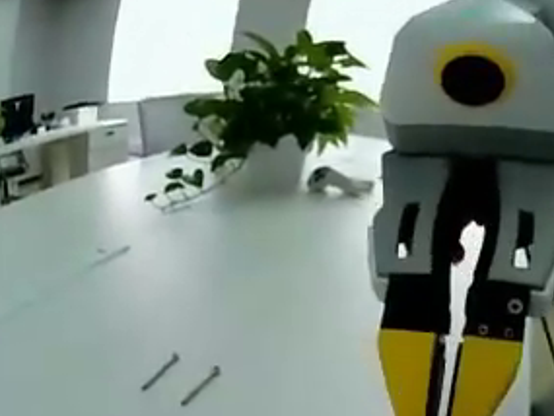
point (179,109)/point (477,333) closer to camera = point (477,333)
Euclidean point (527,230)–point (191,86) = 3.57 m
farther object (point (191,86) | point (494,113)) = point (191,86)
d(point (179,109), point (257,216)) = 1.16 m
viewer distance to point (257,216) = 0.74 m
